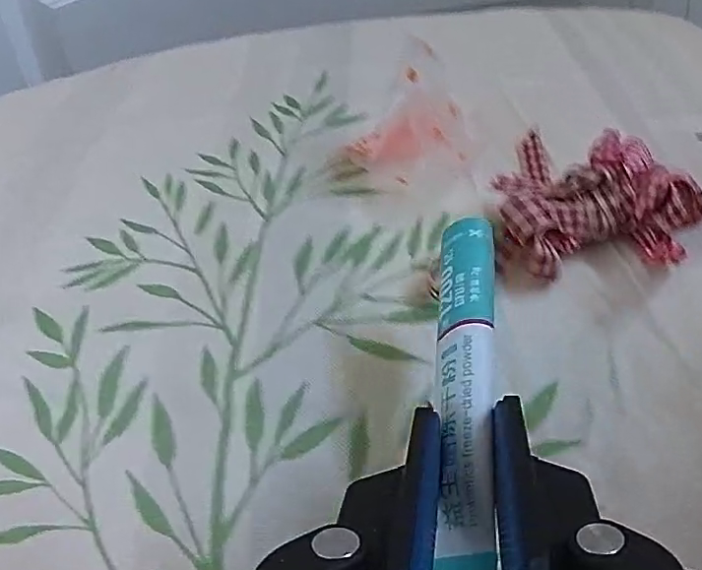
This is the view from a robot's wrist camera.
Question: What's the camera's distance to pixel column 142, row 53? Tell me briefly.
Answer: Roughly 55.7 cm from the viewpoint.

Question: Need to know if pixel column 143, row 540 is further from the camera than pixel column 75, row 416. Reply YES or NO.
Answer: NO

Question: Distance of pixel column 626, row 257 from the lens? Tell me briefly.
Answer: About 19.0 cm from the camera.

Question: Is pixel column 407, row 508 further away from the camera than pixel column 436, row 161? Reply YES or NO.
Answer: NO

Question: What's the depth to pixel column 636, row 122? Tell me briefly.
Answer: Depth: 24.7 cm.

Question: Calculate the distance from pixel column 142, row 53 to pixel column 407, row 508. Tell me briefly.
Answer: I'd say 58.2 cm.

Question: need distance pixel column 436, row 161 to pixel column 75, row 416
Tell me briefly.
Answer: roughly 16.8 cm

